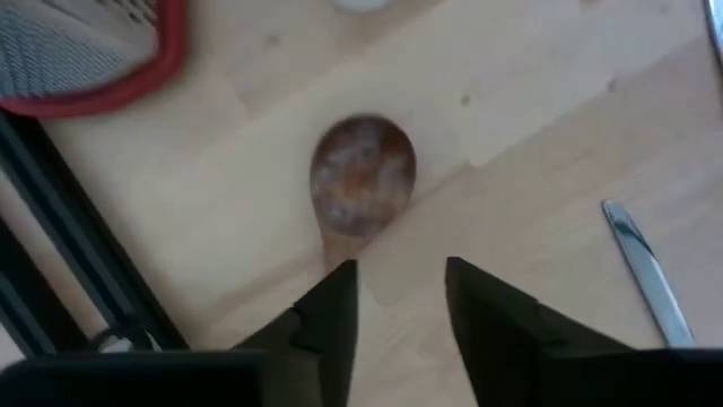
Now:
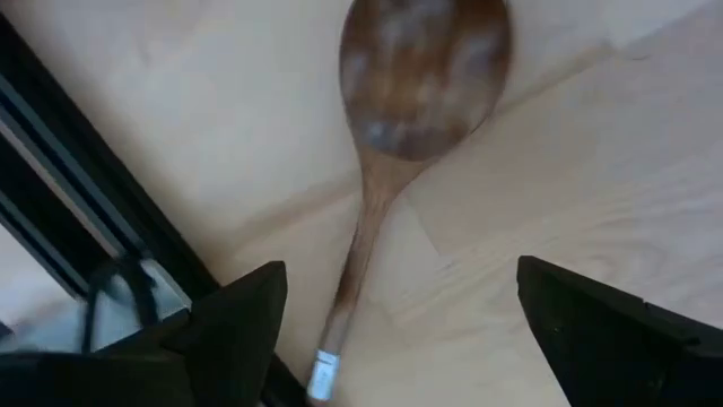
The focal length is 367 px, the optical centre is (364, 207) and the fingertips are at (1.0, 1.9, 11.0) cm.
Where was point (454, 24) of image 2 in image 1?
[381, 152]
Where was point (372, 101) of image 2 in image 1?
[332, 197]
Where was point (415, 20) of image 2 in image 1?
[358, 150]
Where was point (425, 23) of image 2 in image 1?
[364, 151]
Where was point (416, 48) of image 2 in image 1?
[359, 165]
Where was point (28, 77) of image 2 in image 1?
[65, 184]
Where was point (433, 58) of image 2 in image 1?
[370, 171]
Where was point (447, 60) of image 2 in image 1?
[379, 172]
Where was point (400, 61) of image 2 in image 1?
[349, 173]
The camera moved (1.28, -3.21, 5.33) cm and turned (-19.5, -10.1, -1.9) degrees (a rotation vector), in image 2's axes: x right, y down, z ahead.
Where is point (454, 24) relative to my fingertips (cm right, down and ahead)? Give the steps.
Same point in image 1: (381, 152)
Lens distortion: small, but the parallax is too slight for a reliable depth
Estimated depth ~ 10.8 cm
Right of the camera = (x - centre x) * depth / focal length = (454 - 364) * 10.8 / 367 = 2.6 cm
Down from the camera = (y - centre y) * depth / focal length = (24 - 207) * 10.8 / 367 = -5.4 cm
Offset = (right, down, depth) - fingertips = (2.6, -5.4, 10.8) - (1.0, 1.9, 11.0) = (1.6, -7.3, -0.2) cm
If I closed now, would that point be between the fingertips? no
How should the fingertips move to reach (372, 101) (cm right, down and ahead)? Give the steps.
Same point in image 1: (332, 197)
Lens distortion: small
With the camera's turn undone = (332, 197) rotated by (19.5, 10.1, 1.9) degrees = (400, 65)
Disparity in y = 65 - 101 = -36 px
Pixels from centre = 65 - 207 = -142 px
Depth = (focal length * move down - pixels from centre * move ahead) / disparity = (367 * (-3.21) - (-142) * 5.33) / (-36) = (-1178.07 - (-756.86)) / (-36) = -421.21 / (-36) = 11.7 cm
Right of the camera = (x - centre x) * depth / focal length = (372 - 364) * 11.7 / 367 = 0.3 cm
Down from the camera = (y - centre y) * depth / focal length = (101 - 207) * 11.7 / 367 = -3.4 cm
Offset = (right, down, depth) - fingertips = (0.3, -3.4, 11.7) - (1.0, 1.9, 11.0) = (-0.7, -5.3, 0.7) cm
If I closed now, would that point be between the fingertips? no
